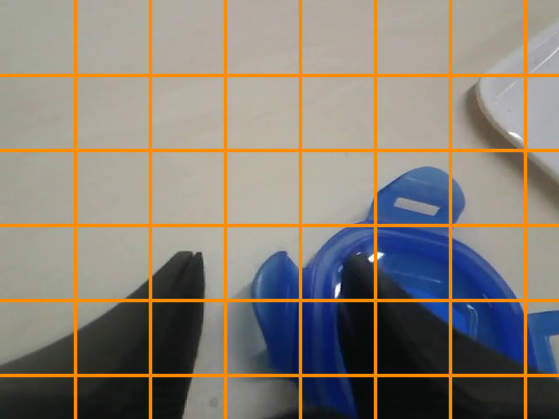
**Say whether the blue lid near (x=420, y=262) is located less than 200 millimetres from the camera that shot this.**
Yes.

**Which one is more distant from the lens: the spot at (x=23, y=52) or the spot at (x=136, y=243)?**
The spot at (x=23, y=52).

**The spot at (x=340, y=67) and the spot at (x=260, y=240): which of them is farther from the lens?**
The spot at (x=340, y=67).

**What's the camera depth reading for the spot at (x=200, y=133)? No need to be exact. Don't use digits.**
One hundred sixty-nine millimetres.

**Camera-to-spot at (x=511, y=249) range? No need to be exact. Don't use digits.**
One hundred eighty millimetres.

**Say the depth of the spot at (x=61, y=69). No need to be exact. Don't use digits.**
One hundred sixty-eight millimetres.

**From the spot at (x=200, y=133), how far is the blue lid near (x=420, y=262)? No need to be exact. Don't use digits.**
Ninety-six millimetres.

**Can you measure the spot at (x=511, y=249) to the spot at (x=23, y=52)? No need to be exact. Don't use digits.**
Two hundred ten millimetres.

